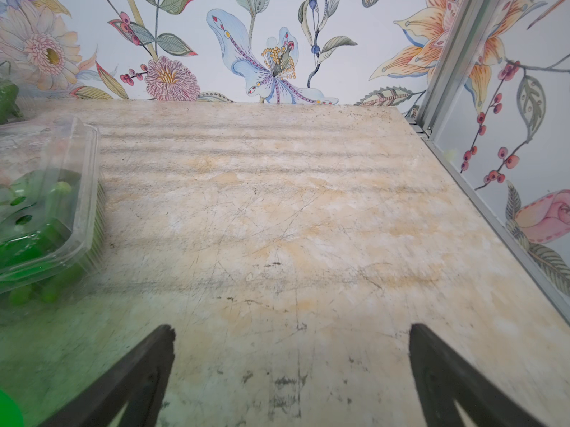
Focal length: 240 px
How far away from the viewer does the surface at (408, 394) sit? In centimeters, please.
15.7 cm

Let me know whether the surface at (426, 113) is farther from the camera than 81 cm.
No

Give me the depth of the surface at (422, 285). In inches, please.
8.2 in

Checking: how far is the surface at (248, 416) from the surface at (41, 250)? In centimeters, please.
15.6 cm

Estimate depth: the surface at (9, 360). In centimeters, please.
16.4 cm

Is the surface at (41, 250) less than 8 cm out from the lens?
No

